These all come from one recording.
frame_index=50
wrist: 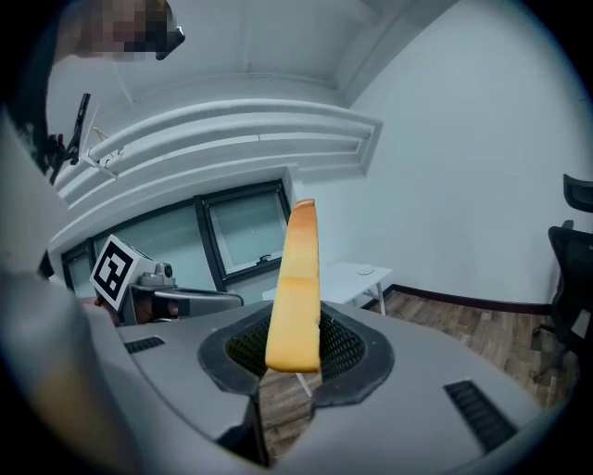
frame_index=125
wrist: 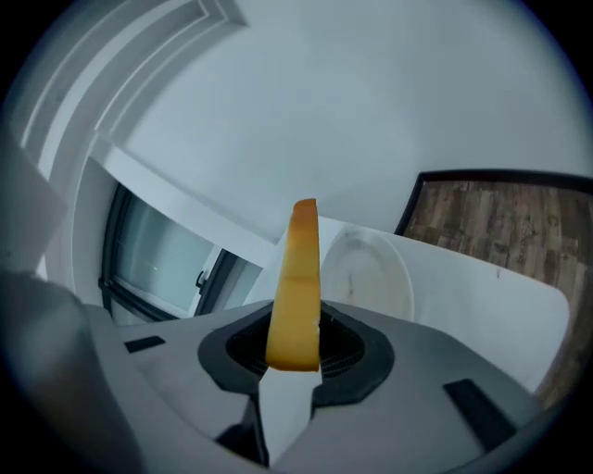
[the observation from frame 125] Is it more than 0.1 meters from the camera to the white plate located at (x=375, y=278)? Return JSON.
{"estimate": true}
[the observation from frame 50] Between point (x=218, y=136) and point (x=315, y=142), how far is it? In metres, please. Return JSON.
{"estimate_m": 0.94}
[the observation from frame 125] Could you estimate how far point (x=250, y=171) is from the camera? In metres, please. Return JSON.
{"estimate_m": 0.50}
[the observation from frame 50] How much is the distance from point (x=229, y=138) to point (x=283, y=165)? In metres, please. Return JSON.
{"estimate_m": 0.54}
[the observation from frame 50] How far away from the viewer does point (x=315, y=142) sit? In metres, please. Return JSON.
{"estimate_m": 1.32}
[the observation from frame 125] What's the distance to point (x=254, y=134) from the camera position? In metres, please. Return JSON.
{"estimate_m": 0.47}
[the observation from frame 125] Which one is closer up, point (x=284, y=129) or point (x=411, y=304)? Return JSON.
{"estimate": "point (x=411, y=304)"}
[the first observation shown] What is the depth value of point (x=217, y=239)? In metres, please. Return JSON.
{"estimate_m": 1.32}
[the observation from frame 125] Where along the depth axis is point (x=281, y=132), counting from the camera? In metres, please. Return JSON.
{"estimate_m": 0.49}
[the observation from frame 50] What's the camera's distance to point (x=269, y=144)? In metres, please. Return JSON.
{"estimate_m": 1.16}
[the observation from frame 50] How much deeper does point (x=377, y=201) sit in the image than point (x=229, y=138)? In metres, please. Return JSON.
{"estimate_m": 0.57}
